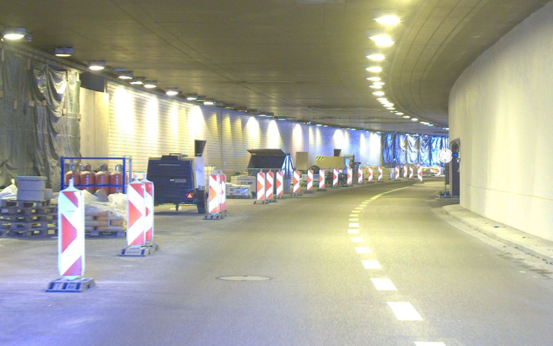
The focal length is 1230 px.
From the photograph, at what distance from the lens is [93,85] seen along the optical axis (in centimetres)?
4101

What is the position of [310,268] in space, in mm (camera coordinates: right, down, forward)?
(482, 1367, 17773)

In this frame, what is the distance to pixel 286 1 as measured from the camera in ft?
73.1

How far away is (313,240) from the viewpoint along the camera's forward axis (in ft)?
79.2

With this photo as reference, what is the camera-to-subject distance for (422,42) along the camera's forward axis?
2992 centimetres

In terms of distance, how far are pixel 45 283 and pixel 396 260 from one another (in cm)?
641

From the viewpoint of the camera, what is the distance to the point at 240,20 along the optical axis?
1009 inches

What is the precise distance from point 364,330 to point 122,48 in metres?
22.0

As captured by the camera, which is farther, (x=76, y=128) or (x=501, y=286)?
(x=76, y=128)

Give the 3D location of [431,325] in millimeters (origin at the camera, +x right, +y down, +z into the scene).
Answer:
(1463, 1436, 11652)

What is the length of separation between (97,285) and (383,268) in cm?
492

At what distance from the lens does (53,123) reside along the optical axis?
108ft

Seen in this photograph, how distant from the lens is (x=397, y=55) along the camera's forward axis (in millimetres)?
31642

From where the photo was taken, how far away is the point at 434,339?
35.4 ft

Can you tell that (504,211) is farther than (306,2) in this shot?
Yes

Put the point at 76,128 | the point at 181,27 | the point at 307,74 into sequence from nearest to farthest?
1. the point at 181,27
2. the point at 76,128
3. the point at 307,74

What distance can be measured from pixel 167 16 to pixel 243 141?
139 ft

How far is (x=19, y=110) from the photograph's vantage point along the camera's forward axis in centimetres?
2976

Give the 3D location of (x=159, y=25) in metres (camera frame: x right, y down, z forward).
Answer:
(-2.53, -3.17, 26.73)

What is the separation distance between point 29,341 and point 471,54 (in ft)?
79.0

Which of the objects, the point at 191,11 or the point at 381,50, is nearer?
the point at 191,11

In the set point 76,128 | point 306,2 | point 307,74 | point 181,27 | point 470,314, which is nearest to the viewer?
point 470,314

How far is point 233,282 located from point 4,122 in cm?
1431
